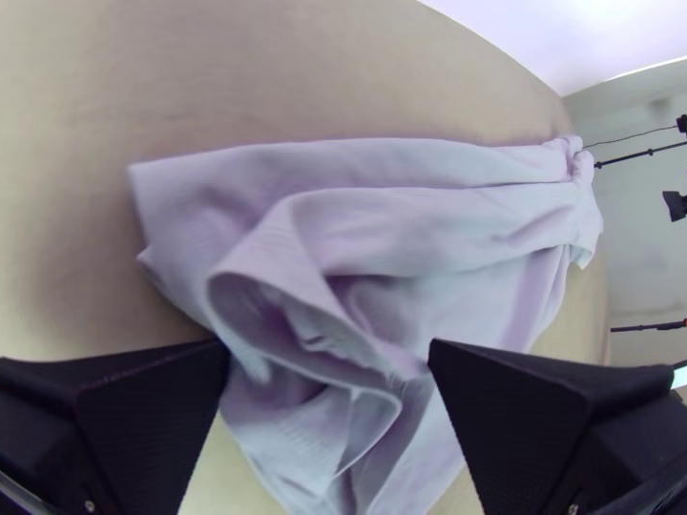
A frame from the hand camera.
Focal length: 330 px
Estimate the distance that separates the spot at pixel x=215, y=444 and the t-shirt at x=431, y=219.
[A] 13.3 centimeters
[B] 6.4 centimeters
A
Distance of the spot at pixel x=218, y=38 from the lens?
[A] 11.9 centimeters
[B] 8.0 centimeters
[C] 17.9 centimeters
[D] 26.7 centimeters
A
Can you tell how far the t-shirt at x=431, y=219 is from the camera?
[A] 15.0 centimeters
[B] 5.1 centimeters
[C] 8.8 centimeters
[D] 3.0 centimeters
A
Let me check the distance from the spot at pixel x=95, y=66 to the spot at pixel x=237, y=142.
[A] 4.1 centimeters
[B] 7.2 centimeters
B
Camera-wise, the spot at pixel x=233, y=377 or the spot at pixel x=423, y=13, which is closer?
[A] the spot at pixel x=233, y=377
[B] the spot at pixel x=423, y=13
A
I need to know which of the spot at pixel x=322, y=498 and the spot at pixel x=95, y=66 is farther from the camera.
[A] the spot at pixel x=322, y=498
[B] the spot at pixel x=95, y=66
A
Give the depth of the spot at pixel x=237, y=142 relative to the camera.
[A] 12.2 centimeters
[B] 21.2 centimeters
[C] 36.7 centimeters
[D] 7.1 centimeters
A
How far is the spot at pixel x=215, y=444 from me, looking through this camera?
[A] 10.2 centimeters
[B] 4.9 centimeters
A
